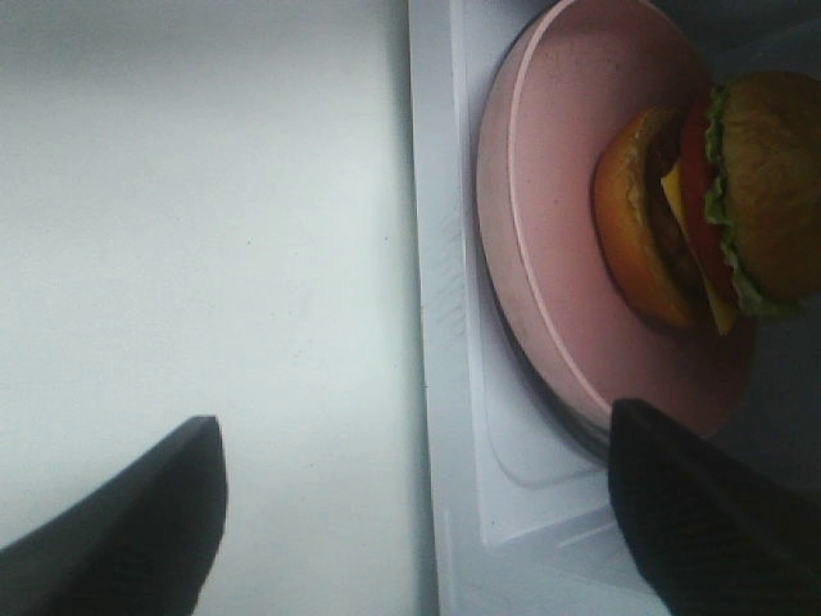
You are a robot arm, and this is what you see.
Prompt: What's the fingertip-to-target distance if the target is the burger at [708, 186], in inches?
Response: Looks like 7.6 in.

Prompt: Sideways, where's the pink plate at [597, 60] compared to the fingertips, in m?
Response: It comes to 0.092 m to the right.

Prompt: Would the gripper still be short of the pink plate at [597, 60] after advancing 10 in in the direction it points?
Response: no

